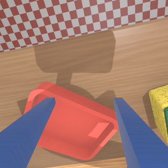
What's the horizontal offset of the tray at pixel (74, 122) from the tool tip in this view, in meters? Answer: left by 0.017m
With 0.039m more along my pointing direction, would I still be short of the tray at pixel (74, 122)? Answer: no
